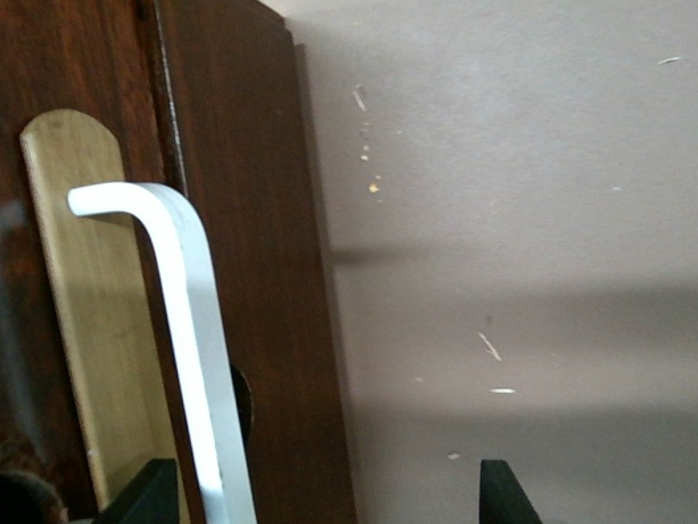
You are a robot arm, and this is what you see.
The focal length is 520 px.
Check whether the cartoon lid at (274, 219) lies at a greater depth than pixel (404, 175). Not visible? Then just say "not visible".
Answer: not visible
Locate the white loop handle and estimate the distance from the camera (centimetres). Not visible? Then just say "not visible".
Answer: (193, 352), 12.6 centimeters
